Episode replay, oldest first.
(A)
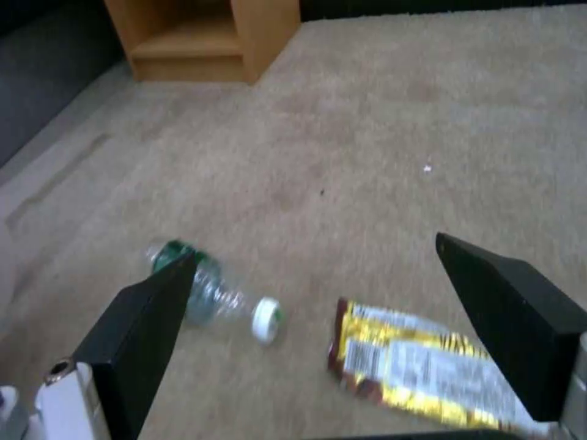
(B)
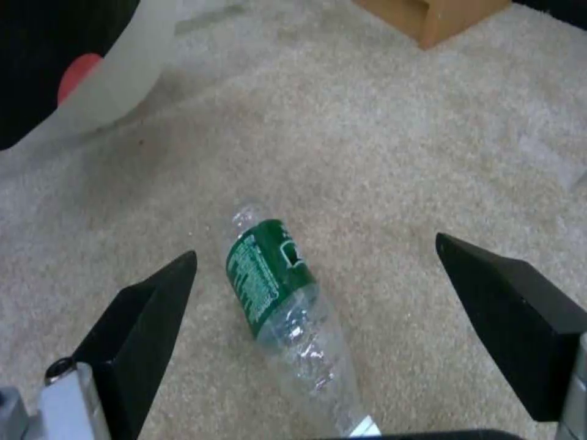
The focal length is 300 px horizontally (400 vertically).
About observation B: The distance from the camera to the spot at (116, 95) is 0.268m.
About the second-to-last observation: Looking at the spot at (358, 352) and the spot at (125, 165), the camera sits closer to the spot at (358, 352).
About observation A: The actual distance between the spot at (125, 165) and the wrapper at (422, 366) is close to 0.589m.
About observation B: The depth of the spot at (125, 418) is 0.074m.
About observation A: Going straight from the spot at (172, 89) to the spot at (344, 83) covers 0.448m.
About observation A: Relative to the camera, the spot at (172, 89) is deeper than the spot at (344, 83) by 0.151m.
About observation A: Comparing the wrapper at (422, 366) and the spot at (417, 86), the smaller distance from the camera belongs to the wrapper at (422, 366).
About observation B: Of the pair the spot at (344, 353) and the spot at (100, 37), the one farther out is the spot at (344, 353).
